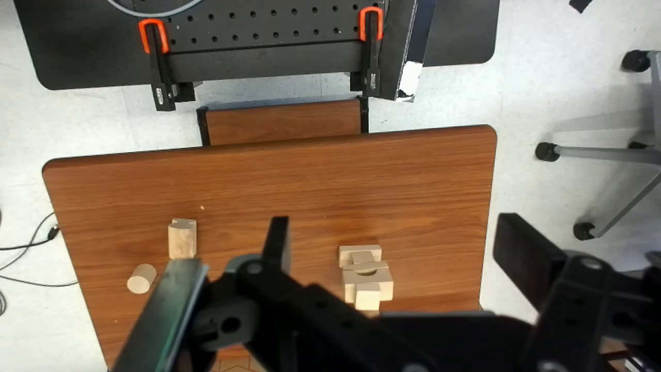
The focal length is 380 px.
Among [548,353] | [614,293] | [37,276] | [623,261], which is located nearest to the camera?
[548,353]

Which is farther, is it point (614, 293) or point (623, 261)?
point (623, 261)

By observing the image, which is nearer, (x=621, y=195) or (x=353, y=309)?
(x=353, y=309)

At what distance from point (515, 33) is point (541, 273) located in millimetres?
1288

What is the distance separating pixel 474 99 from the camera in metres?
1.256

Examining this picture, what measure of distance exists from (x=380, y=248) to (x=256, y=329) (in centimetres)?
45.0

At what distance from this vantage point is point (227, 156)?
0.495 meters

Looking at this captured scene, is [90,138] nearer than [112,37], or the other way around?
[112,37]

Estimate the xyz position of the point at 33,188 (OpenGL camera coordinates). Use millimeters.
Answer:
(-963, -3, -1228)

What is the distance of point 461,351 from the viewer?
0.085m

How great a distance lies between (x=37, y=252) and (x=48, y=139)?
41.4cm

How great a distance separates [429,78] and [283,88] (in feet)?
1.528

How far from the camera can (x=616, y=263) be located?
5.093ft

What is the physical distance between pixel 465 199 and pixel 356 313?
0.498 m

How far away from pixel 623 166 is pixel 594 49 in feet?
1.518

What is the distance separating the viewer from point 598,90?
4.224 ft

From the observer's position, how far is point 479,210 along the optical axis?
1.829 feet

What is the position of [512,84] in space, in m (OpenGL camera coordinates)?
(0.599, 0.338, -1.253)

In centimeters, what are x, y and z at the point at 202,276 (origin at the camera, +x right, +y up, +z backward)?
(-3.7, -2.5, -10.8)

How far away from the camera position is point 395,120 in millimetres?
1253

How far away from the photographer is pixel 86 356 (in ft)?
4.858

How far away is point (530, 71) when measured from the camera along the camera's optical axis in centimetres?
124.2

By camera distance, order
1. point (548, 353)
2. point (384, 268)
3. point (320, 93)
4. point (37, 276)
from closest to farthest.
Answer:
point (548, 353) → point (384, 268) → point (320, 93) → point (37, 276)
